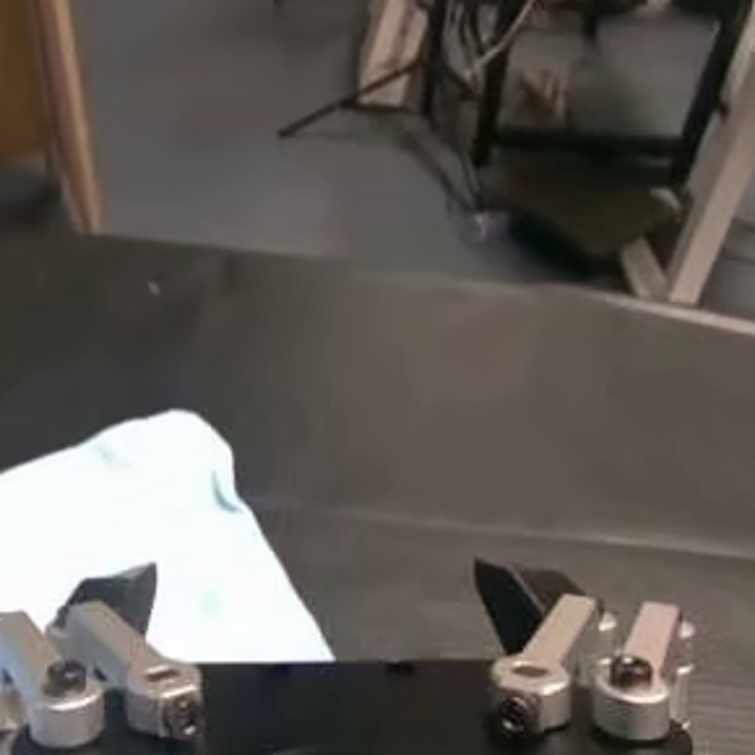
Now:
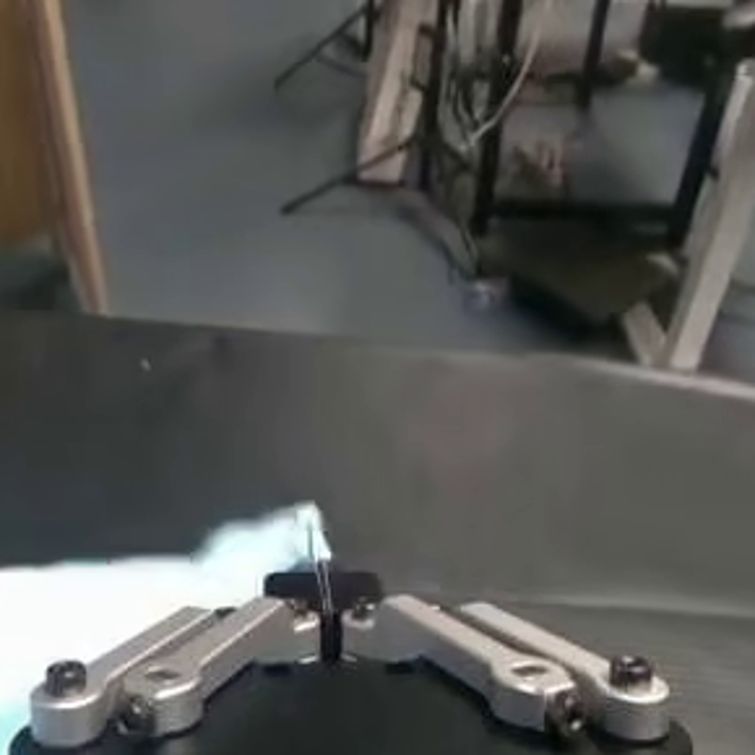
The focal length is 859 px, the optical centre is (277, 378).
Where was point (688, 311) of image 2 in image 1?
[689, 248]
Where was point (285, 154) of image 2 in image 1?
[284, 76]
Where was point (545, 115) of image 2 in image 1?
[551, 43]
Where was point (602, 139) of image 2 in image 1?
[608, 69]
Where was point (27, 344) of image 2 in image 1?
[28, 263]
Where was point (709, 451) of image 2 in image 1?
[730, 392]
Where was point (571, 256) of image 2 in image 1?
[573, 190]
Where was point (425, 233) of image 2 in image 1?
[425, 161]
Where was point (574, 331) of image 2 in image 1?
[576, 266]
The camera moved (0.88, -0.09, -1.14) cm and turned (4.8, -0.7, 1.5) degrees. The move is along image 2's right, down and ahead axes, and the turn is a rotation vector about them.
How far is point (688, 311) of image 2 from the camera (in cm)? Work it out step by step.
In image 1: (689, 248)
Lens distortion: small
With the camera's turn undone = (689, 248) rotated by (-4.8, 0.7, -1.5) degrees = (695, 310)
Shift in x = 695 - 688 = 7 px, too small to triangulate
Estimated depth ≈ 149.8 cm
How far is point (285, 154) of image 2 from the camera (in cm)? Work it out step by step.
In image 1: (284, 76)
Lens distortion: small
With the camera's turn undone = (284, 76) rotated by (-4.8, 0.7, -1.5) degrees = (287, 154)
Shift in x = 287 - 285 = 2 px, too small to triangulate
Estimated depth ≈ 260.1 cm
